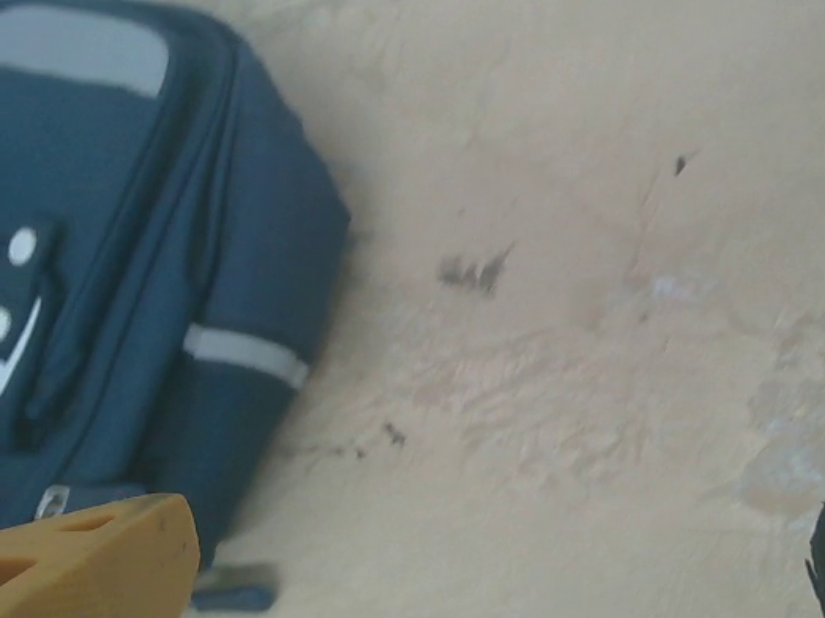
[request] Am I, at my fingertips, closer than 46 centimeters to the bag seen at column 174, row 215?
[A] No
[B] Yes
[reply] B
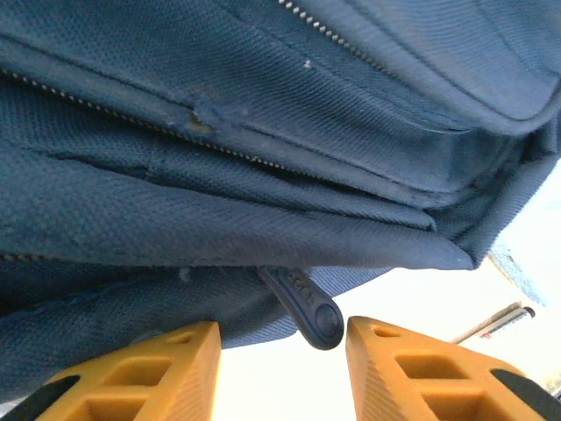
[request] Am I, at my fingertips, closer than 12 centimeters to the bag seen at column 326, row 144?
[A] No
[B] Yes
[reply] B
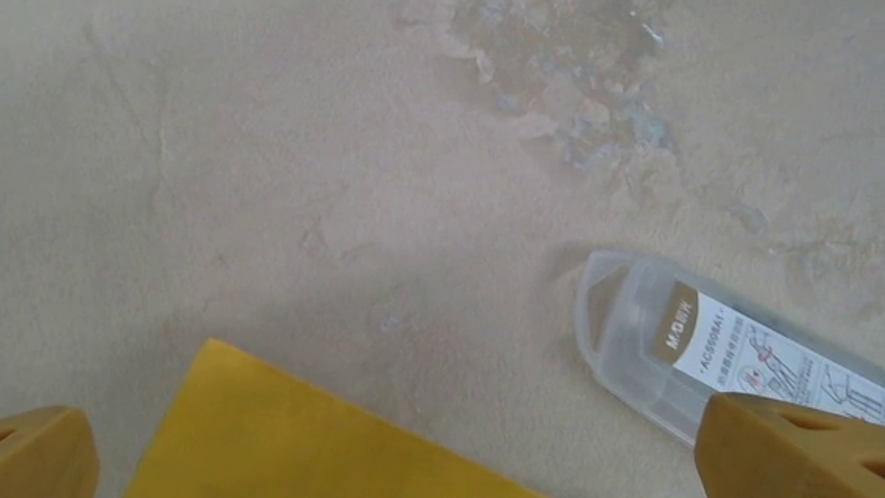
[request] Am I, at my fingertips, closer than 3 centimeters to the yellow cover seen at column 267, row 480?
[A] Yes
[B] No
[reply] B
